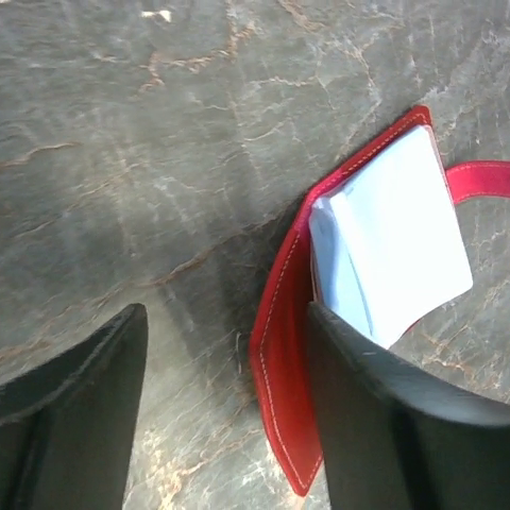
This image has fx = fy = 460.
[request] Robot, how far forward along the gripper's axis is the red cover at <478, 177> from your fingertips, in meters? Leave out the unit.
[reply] 0.10
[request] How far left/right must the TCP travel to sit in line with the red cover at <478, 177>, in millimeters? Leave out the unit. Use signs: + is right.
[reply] +132
